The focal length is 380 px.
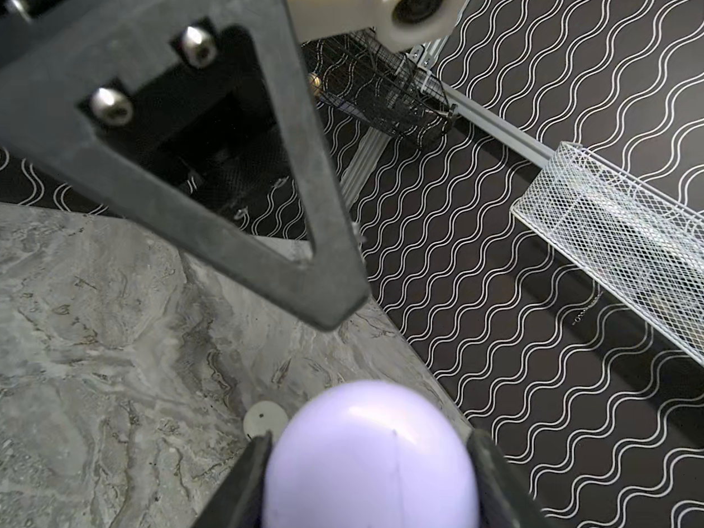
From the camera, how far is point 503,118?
658 mm

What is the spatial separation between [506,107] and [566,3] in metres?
0.176

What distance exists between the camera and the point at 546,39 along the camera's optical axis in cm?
61.3

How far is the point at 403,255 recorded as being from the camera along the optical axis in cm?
79.0

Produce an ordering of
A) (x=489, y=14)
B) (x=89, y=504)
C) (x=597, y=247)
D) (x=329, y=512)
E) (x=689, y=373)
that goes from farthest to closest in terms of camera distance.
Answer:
(x=489, y=14) → (x=689, y=373) → (x=597, y=247) → (x=89, y=504) → (x=329, y=512)

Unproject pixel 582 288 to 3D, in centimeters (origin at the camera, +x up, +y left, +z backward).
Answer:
(-3.5, -35.7, -56.7)

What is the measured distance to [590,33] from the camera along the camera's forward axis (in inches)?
22.42

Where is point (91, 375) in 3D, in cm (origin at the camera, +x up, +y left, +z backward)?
(-9.8, 24.6, -37.1)

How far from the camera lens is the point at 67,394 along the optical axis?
34.8 centimetres

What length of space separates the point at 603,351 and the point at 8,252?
2.519 feet

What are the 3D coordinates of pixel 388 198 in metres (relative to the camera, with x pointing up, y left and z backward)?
(0.139, -0.081, -0.828)

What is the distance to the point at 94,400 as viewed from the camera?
0.355 metres

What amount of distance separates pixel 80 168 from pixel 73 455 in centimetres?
34.1

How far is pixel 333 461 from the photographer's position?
79mm

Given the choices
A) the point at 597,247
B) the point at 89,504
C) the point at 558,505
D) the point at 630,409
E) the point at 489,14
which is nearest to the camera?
the point at 89,504

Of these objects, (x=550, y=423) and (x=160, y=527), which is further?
(x=550, y=423)

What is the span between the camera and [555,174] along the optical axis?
0.470m

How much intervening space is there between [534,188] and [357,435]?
1.613 feet

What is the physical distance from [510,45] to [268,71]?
736mm

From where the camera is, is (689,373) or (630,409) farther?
(630,409)

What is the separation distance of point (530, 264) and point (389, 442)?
0.615 m

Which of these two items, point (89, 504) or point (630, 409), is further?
point (630, 409)

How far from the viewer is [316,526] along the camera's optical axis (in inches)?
3.03
